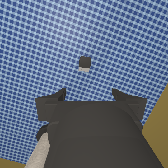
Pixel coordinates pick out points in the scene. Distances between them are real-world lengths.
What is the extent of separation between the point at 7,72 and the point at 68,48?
0.21 meters

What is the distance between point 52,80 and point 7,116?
214 mm

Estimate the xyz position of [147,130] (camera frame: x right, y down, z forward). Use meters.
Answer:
(0.823, 0.597, 1.436)

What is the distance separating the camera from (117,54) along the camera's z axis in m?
0.34

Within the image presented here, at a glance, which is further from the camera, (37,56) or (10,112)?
(10,112)

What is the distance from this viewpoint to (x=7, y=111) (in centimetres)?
40.1

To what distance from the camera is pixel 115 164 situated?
35mm

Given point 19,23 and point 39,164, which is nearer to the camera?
point 39,164

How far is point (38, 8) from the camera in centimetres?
31.3

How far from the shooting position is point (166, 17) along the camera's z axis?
0.31 meters

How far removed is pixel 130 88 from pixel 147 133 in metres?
1.42

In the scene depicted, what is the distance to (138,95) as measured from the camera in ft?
1.22

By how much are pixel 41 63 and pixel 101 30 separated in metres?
0.20

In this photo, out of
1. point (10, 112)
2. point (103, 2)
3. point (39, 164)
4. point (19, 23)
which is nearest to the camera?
point (39, 164)

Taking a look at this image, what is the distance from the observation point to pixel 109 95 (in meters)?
0.38

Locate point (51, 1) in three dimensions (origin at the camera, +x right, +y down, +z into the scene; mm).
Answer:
(-88, -222, 307)

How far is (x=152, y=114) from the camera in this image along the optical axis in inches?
54.08

